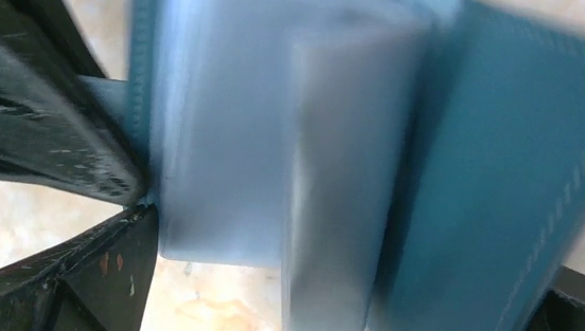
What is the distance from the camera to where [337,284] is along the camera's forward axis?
0.130 meters

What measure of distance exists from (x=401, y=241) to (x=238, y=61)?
0.065 metres

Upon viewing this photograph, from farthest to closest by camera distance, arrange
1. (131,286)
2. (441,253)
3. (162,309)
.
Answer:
(162,309), (131,286), (441,253)

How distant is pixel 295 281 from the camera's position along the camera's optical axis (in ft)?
0.422

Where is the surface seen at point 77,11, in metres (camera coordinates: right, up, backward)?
(-0.107, 0.077, -0.228)

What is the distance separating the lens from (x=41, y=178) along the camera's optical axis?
0.435 feet

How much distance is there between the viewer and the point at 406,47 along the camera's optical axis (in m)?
0.110

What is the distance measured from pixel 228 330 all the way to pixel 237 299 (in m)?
0.014

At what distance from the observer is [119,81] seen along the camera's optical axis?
13.2 cm

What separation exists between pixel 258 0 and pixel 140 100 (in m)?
0.045

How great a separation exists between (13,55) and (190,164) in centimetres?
5.2

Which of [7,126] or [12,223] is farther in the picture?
[12,223]

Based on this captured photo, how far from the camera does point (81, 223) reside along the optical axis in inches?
8.93

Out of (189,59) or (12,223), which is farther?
(12,223)

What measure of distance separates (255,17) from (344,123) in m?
0.035

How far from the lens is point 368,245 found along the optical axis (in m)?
0.127

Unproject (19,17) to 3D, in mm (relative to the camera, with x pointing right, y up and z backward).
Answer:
(-67, 37, -112)

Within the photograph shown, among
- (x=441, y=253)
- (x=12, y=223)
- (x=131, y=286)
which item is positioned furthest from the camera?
(x=12, y=223)

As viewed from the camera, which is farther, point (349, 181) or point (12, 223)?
point (12, 223)

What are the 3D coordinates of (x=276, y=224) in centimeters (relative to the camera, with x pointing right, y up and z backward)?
(-0.5, -1.8, -14.4)

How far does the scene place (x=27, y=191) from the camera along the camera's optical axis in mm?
242

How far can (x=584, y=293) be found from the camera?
0.078 meters
